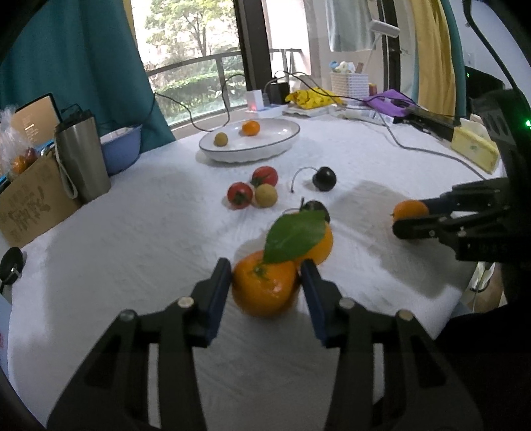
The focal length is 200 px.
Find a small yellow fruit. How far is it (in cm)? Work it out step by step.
Position in the image: (266, 196)
Edges: (266, 183), (266, 207)
Apparent size = 207 - 183 = 24 px
Real size ≈ 2.4 cm
Distance = focal length · real size / apparent size = 200 · 2.4 / 24 = 20.0 cm
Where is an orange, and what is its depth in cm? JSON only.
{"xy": [264, 289], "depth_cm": 9.7}
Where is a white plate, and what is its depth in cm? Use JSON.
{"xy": [277, 132], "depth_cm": 37.4}
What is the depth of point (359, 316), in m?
0.07
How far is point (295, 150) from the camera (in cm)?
31.6
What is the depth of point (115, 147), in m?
0.32
